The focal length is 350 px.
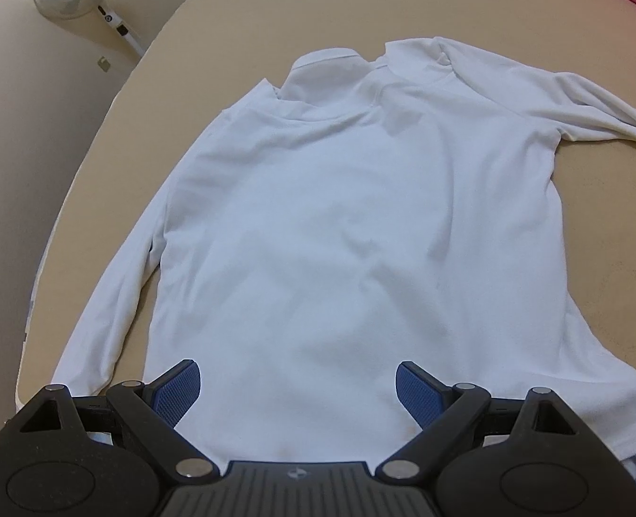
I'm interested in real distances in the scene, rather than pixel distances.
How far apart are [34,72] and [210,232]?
5.651 feet

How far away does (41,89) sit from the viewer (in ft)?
3.861

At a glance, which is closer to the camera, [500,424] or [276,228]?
[500,424]

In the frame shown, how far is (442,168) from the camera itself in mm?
302

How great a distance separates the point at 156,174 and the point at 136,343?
279mm

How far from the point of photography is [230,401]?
0.291 m

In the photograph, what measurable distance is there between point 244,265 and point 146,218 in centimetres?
18.6

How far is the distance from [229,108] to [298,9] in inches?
15.50

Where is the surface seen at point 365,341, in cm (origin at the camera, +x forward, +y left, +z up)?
(27.0, -3.7, -6.5)

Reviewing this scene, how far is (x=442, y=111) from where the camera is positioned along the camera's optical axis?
0.331m

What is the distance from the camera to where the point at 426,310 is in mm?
265

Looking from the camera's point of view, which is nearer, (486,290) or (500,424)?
(500,424)

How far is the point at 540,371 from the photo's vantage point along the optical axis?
21.8 cm

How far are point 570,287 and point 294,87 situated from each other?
1.249 ft

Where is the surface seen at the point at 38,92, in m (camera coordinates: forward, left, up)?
(1.168, 1.334, 0.845)

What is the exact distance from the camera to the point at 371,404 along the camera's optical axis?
249 millimetres

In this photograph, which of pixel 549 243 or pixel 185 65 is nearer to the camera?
pixel 549 243

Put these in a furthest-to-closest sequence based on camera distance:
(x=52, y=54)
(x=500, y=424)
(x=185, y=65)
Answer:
(x=52, y=54), (x=185, y=65), (x=500, y=424)

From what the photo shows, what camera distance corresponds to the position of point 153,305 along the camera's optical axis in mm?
375

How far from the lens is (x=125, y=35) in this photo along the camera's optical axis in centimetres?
150.0

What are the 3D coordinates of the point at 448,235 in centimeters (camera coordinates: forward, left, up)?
(27.7, -10.8, 2.0)

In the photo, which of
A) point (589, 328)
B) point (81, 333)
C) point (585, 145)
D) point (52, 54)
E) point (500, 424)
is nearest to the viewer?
point (500, 424)

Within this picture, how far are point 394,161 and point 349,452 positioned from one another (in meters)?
0.260
